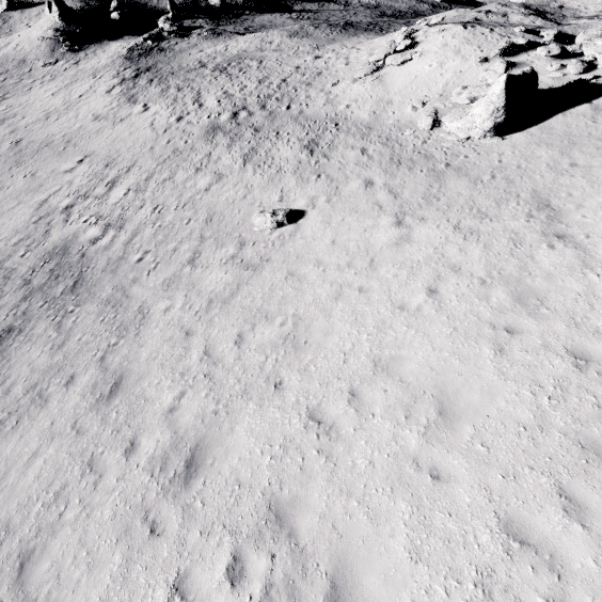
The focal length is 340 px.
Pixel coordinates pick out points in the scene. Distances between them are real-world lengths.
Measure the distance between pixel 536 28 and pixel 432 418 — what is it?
2541 cm

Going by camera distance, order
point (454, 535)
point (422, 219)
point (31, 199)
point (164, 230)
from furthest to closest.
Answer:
point (31, 199)
point (164, 230)
point (422, 219)
point (454, 535)

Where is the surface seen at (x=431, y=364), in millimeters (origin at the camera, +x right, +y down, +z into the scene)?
(3182, 1573, 8440)

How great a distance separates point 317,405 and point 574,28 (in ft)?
81.8

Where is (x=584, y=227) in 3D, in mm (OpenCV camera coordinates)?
(8334, -2129, 10499)

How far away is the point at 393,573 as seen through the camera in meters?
5.65

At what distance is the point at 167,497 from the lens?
7515 mm

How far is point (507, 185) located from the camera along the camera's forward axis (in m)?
13.1

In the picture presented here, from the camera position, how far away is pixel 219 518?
693cm

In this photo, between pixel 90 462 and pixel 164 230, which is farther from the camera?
pixel 164 230

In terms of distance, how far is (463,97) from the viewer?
17.5 metres

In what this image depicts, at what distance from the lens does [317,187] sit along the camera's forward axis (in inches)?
646

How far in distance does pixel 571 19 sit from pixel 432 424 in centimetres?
3112

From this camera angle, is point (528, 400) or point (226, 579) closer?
point (226, 579)

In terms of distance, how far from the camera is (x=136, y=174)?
69.0 feet

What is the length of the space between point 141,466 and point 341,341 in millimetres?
6108

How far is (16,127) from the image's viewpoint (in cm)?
2834

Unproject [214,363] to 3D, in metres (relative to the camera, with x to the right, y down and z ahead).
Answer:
(-2.65, 1.91, 10.18)

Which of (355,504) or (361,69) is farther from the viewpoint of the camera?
(361,69)

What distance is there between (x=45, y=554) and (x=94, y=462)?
6.60 feet

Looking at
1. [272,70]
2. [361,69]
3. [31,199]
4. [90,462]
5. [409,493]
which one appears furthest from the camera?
[272,70]

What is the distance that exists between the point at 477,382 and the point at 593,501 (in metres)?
2.68

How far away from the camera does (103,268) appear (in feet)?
50.8
